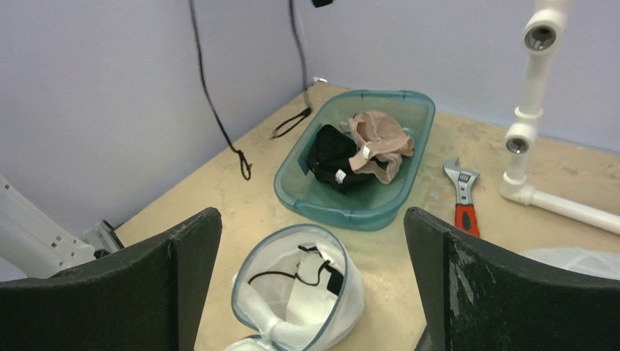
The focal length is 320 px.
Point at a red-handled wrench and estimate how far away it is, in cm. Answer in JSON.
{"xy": [463, 177], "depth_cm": 58.3}
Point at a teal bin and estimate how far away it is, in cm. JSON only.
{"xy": [367, 217], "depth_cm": 48.4}
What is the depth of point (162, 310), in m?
0.093
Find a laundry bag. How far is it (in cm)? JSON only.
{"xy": [297, 288], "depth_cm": 49.7}
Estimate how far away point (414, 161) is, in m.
0.542
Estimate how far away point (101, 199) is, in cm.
72.9
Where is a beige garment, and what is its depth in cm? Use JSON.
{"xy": [384, 142], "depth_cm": 63.4}
